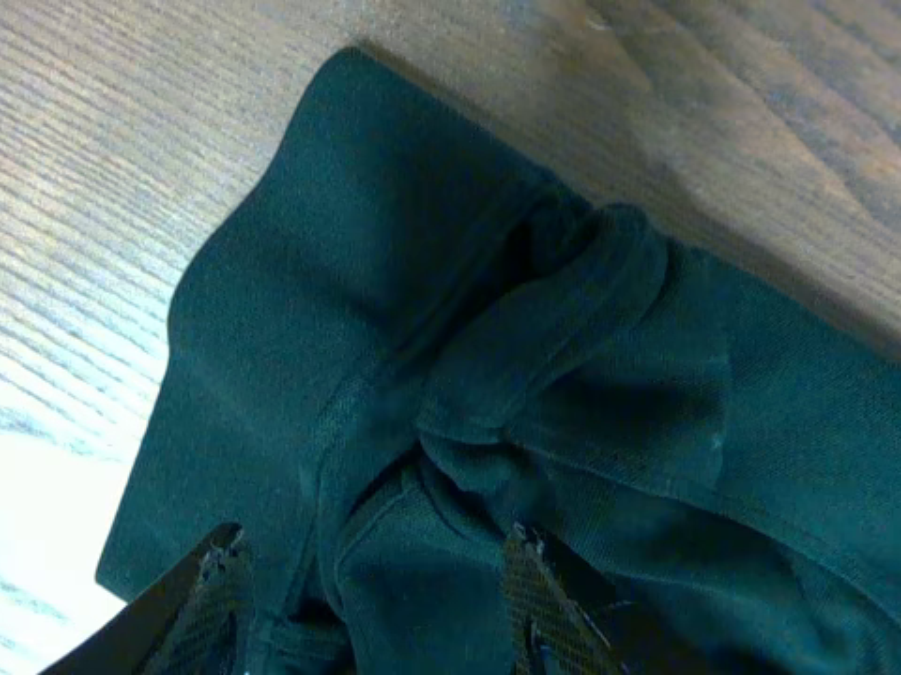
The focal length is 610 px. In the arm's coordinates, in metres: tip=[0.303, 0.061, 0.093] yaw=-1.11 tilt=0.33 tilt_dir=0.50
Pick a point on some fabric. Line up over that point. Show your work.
Fabric: at (473, 362)
Going straight down, the gripper lands at: (379, 412)
Gap right in the image ≈ 0.027 m
Gap up in the image ≈ 0.017 m
Image right, in the arm's axes = (cos(yaw), sin(yaw)) = (cos(-1.11), sin(-1.11)) = (0.445, -0.896)
Image up, in the arm's axes = (-sin(yaw), cos(yaw)) = (0.896, 0.445)
Move = gap right × image right + gap up × image up = 0.027 × (0.445, -0.896) + 0.017 × (0.896, 0.445) = (0.027, -0.017) m
Target = tip + move = (0.303, 0.061) + (0.027, -0.017) = (0.330, 0.044) m
Length of the move = √(0.027² + (-0.017)²) = 0.032 m
Lined up before moving (within 0.02 m)? 0.032 ≥ 0.02, so no
